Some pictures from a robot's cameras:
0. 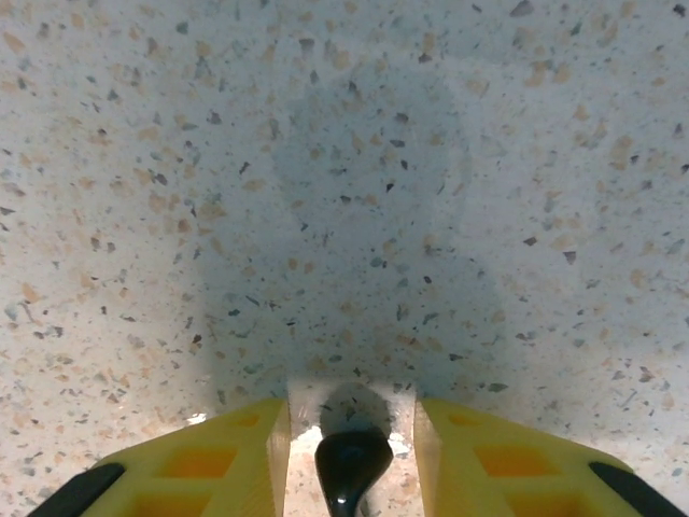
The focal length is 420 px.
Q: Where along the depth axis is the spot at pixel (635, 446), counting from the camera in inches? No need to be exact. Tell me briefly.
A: Close to 4 in.
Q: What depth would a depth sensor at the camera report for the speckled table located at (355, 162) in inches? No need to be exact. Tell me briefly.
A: Looks like 3 in.
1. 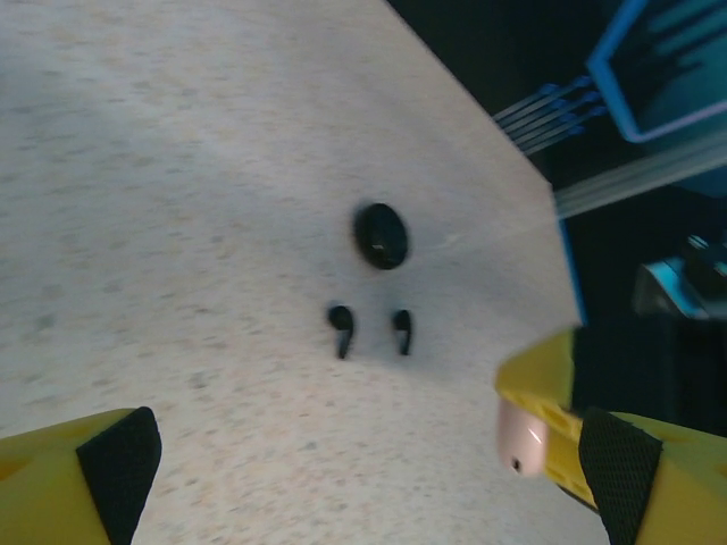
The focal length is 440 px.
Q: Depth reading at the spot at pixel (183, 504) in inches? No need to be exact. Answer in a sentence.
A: The spot at pixel (183, 504) sits about 7 in away.
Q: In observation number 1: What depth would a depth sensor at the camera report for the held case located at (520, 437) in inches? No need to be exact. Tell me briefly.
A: 7 in, roughly.
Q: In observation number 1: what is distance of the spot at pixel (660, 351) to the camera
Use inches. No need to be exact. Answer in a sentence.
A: I'd estimate 6 in.
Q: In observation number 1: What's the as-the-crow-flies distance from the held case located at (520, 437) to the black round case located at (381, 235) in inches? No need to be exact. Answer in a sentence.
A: The distance is about 6 in.
